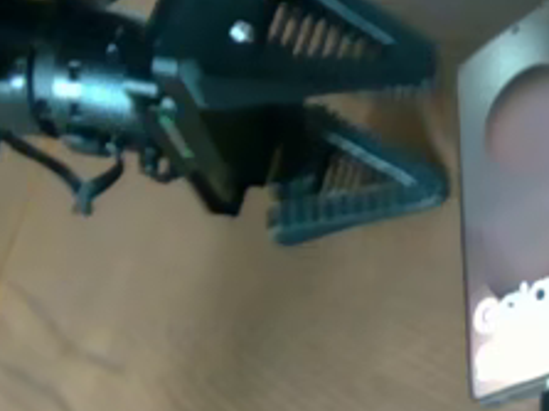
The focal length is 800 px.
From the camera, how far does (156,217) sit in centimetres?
62.4

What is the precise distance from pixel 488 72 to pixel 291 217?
109mm

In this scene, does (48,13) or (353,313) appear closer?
(48,13)

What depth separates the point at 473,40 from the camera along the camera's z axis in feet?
1.22

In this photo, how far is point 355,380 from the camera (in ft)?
1.16

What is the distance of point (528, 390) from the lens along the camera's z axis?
0.26 meters

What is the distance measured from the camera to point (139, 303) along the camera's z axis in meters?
0.59

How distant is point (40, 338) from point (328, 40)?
545 millimetres

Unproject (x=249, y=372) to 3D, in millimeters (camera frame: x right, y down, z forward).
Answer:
(-12, 90, 434)

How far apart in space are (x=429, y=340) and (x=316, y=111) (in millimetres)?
122

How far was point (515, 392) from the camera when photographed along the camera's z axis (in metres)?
0.27

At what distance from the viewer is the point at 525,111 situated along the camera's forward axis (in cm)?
31.1

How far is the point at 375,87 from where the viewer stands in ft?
0.89

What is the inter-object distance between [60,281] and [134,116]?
1.560ft

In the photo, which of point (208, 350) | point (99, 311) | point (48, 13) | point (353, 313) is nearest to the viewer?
point (48, 13)

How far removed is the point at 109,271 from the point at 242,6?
0.42m

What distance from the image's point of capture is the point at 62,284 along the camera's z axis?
2.479 ft

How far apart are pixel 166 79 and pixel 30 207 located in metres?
0.70

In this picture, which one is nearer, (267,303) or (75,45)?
(75,45)

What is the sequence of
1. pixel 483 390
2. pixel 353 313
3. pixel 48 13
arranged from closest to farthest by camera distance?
pixel 483 390
pixel 48 13
pixel 353 313

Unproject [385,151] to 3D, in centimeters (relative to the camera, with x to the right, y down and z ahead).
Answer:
(5.0, -2.4, 35.9)

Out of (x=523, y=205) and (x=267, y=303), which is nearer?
(x=523, y=205)

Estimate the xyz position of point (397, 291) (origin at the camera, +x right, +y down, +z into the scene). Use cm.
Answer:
(5.5, 3.8, 35.3)
